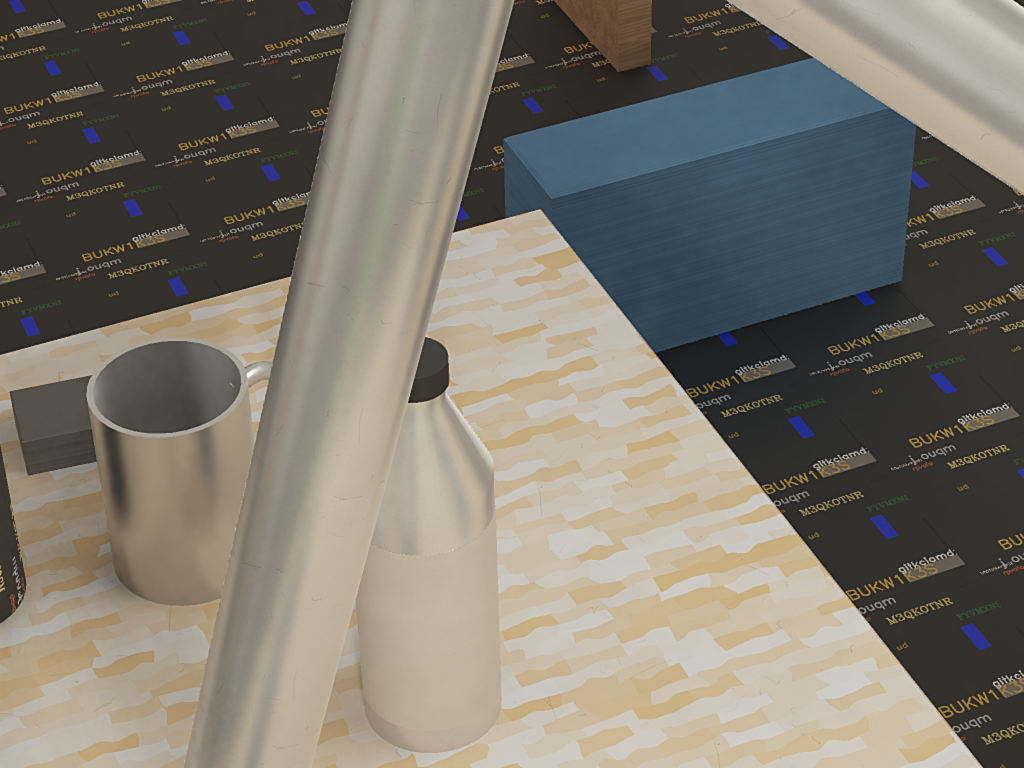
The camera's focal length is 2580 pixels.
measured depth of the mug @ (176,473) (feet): 4
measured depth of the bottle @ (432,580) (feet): 4
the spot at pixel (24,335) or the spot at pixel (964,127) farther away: spot at pixel (24,335)
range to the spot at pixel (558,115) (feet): 10
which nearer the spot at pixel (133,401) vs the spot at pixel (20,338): spot at pixel (133,401)
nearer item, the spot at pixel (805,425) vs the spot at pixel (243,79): spot at pixel (805,425)
